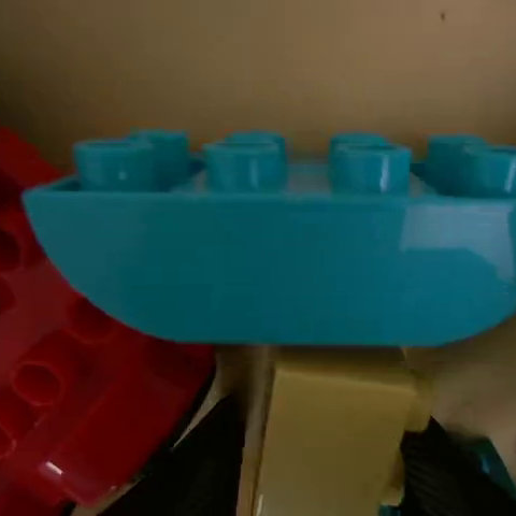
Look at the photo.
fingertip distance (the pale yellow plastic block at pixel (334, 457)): 1.3 inches.
